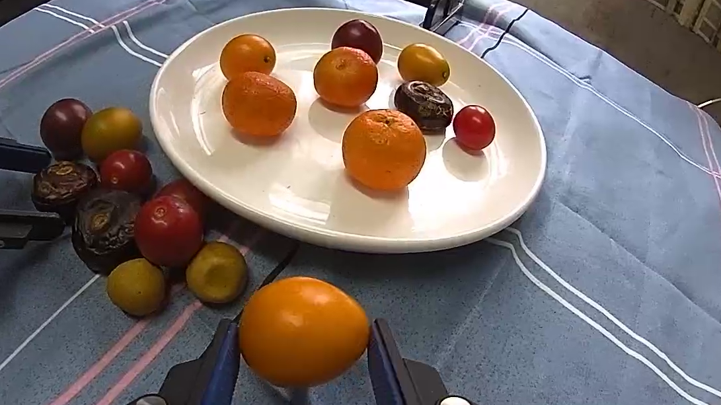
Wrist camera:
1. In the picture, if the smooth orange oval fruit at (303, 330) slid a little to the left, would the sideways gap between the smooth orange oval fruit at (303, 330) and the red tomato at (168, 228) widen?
no
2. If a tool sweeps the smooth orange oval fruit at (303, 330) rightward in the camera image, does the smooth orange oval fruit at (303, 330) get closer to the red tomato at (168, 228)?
no
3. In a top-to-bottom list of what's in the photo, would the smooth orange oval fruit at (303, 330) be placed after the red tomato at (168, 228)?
yes
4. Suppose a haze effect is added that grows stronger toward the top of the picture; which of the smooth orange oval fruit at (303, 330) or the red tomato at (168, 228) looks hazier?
the red tomato
